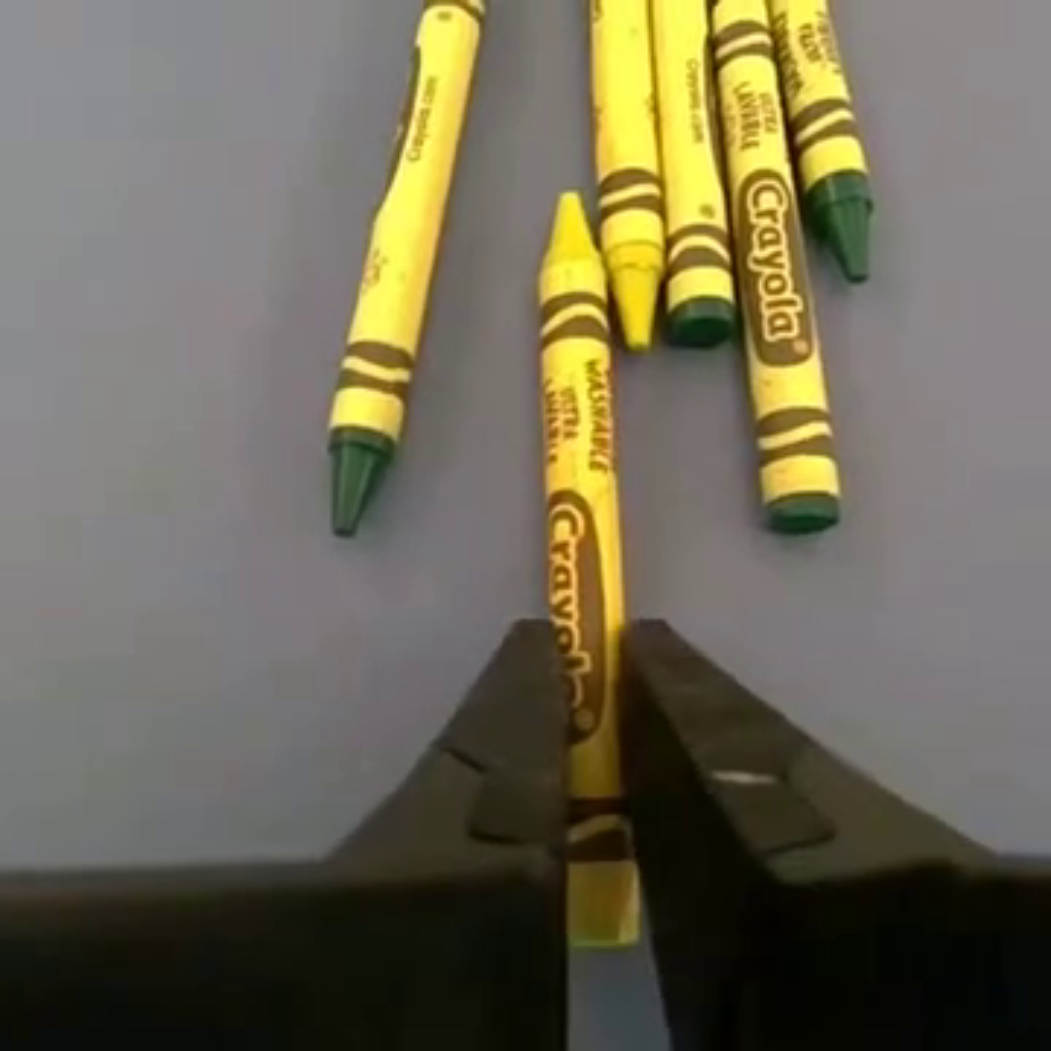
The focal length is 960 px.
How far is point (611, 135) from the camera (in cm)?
12.5
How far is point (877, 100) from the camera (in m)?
0.14
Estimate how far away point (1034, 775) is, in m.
0.11
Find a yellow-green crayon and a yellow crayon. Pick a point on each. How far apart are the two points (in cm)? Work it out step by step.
Yellow-green crayon: at (401, 252), depth ~ 12.0 cm
Yellow crayon: at (576, 331), depth ~ 11.7 cm
Difference in the image plane ~ 2.4 cm
Depth difference = 12.0 - 11.7 = 0.3 cm
Total distance = sqrt(difference in the image plane**2 + depth difference**2) = sqrt(2.4**2 + 0.3**2) = 2.4 cm
